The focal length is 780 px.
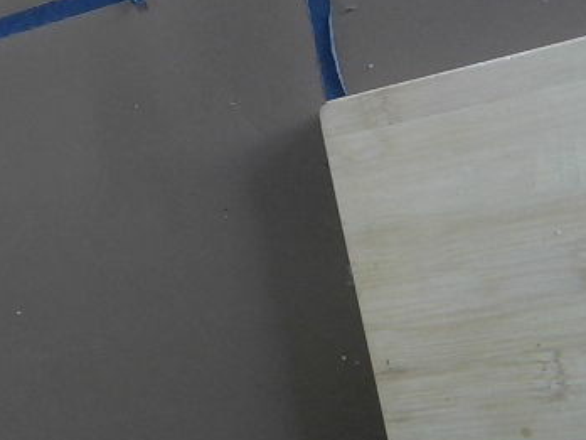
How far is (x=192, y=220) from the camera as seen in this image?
34.9 cm

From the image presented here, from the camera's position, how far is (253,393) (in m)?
0.346

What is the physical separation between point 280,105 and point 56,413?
0.595ft

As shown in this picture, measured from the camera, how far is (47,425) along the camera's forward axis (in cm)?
37.3

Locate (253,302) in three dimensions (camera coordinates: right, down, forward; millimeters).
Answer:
(-18, 36, 344)

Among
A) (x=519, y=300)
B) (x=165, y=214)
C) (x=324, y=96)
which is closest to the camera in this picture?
(x=519, y=300)

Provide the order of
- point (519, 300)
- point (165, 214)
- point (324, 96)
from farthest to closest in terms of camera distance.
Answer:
point (165, 214) > point (324, 96) > point (519, 300)

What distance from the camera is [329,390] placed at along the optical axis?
33.7 cm

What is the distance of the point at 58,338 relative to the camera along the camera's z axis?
0.369 m

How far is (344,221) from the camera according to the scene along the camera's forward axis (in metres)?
0.314

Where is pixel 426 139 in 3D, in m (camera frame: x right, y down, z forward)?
(0.052, -0.032, 0.305)

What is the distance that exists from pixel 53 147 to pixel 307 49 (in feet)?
0.432

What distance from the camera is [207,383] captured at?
1.153 ft

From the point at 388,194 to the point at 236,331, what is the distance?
94 mm

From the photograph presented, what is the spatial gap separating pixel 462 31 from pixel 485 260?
9.3 cm

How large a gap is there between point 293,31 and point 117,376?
17.7cm

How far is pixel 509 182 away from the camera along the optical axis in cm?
29.9

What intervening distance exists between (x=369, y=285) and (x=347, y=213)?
0.030 metres

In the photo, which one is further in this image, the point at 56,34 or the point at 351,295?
the point at 56,34

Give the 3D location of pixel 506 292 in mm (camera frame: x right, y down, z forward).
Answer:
(80, 27, 301)

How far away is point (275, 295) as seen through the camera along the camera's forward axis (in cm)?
34.1

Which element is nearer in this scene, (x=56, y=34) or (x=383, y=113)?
(x=383, y=113)

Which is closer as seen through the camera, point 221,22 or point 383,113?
point 383,113
